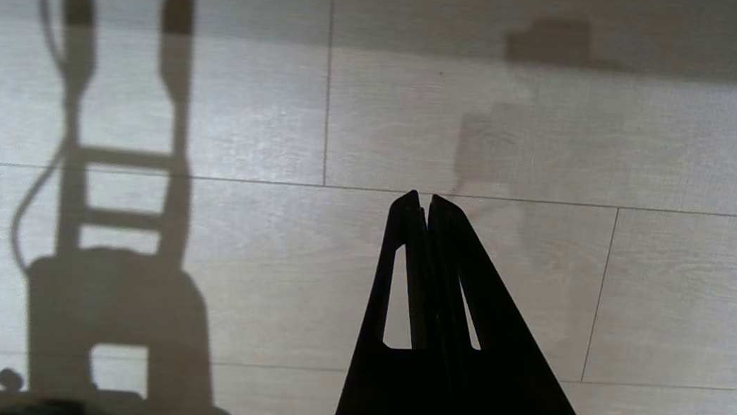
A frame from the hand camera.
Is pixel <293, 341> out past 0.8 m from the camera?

nope

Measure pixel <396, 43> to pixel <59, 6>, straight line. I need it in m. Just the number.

0.29

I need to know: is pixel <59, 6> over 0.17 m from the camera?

yep

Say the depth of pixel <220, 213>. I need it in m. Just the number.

0.44

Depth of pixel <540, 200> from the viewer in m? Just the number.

0.43

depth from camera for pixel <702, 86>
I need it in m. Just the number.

0.40

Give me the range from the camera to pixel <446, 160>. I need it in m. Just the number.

0.42

